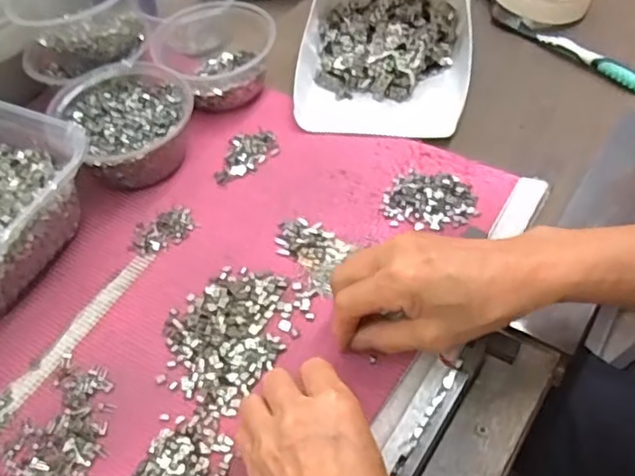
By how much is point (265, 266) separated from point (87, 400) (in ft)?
0.50

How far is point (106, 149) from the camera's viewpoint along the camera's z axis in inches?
19.37

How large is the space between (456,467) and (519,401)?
0.06 meters

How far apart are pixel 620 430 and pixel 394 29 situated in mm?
400

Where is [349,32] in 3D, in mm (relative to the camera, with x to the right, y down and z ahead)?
(31, -199, 602)

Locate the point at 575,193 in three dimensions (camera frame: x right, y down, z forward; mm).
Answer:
(203, -35, 493)

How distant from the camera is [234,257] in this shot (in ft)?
1.55

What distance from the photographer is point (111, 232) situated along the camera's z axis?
49.8 cm

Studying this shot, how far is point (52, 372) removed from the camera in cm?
42.3

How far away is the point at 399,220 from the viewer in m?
0.48

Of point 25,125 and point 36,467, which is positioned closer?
point 36,467

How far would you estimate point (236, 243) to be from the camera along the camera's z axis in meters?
0.48

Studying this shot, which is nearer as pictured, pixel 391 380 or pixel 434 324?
pixel 434 324

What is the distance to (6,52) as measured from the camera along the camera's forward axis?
1.845 feet

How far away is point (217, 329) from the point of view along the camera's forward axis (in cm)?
42.1

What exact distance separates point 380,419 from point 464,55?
36.4cm

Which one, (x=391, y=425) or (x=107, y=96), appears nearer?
(x=391, y=425)

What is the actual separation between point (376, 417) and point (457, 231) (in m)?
0.16

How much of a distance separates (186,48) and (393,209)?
313 mm

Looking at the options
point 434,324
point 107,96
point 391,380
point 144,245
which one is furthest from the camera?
point 107,96

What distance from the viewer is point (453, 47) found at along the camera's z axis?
0.59 m

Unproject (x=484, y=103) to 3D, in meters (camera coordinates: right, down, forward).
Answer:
(0.151, -0.122, 0.566)

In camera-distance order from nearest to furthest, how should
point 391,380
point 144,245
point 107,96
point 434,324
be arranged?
point 434,324 < point 391,380 < point 144,245 < point 107,96
